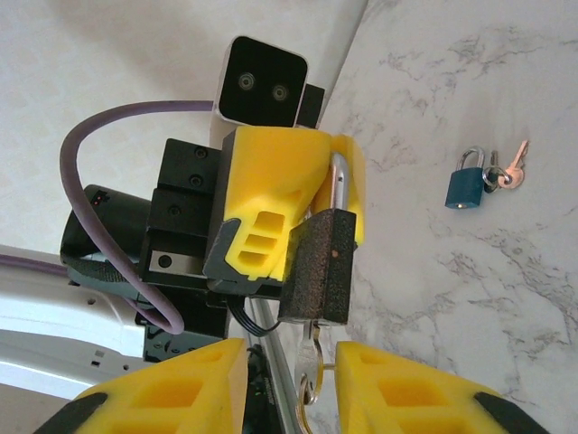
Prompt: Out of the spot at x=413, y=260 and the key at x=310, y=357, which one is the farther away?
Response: the spot at x=413, y=260

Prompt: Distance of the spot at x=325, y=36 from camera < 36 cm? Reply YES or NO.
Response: NO

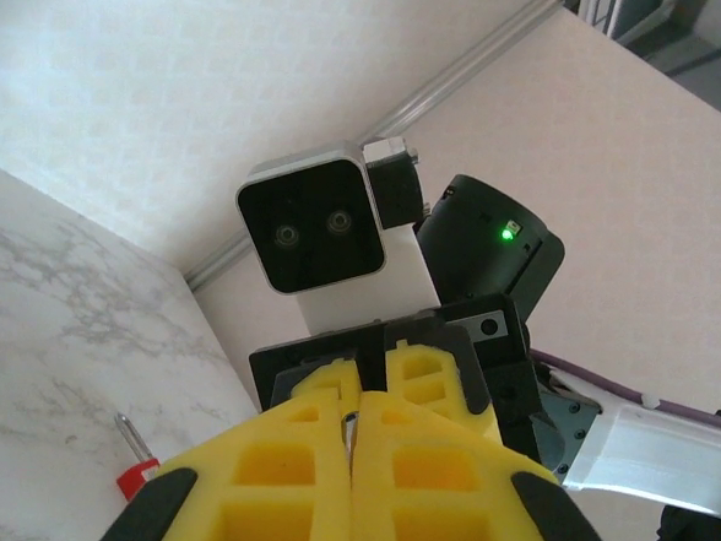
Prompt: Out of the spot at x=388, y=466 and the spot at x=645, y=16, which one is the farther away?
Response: the spot at x=645, y=16

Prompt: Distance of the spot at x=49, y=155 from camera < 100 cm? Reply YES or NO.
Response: YES

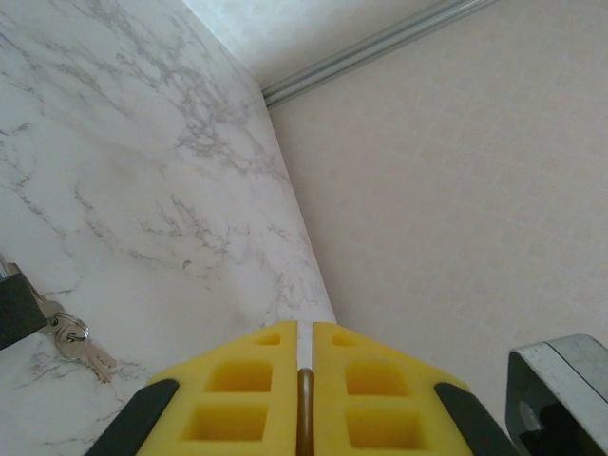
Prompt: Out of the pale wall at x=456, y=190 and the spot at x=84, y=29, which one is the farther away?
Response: the pale wall at x=456, y=190

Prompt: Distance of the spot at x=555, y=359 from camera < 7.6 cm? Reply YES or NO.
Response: NO

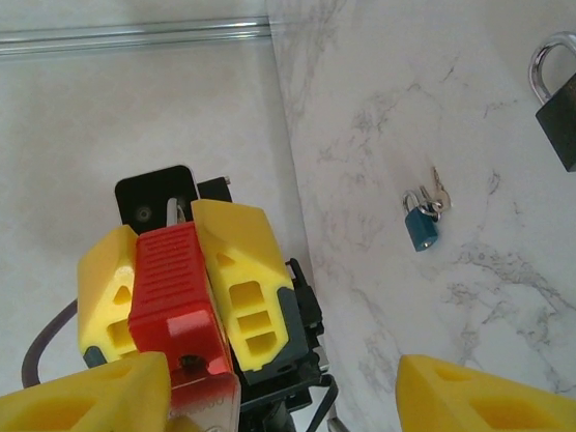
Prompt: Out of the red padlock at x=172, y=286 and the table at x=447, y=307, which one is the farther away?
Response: the table

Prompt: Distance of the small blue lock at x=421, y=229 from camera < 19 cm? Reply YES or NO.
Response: NO

